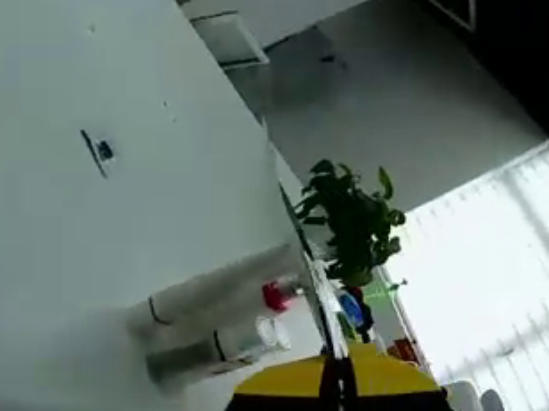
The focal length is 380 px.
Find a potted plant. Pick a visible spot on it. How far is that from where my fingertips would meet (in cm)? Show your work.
Where the fingertips would meet: pixel (319, 329), depth ≈ 12.4 cm
Potted plant: pixel (360, 217), depth ≈ 104.7 cm
Ahead = object depth - fingertip depth = 104.7 - 12.4 = 92.3 cm
Right of the fingertips ≈ 9.9 cm
Down from the fingertips ≈ 4.2 cm
Distance = √(ahead² + right² + down²) = √(92.3² + 9.9² + 4.2²) = 92.9 cm
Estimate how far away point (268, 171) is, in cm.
125.3
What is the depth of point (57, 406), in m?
0.171
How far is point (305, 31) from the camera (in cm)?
388.8
